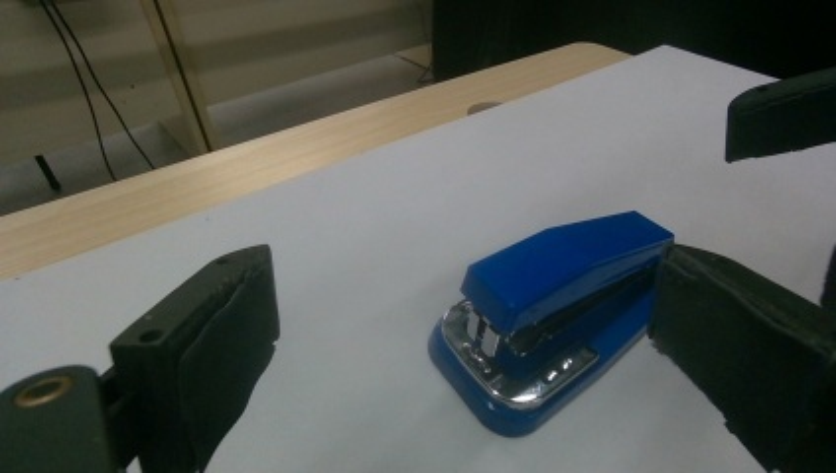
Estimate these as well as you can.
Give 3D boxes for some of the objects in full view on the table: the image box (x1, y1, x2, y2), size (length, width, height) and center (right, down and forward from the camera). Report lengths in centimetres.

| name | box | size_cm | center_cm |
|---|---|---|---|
| blue stapler | [430, 213, 672, 436] | [11.0, 5.2, 5.8] | [6.4, 2.7, 17.0] |

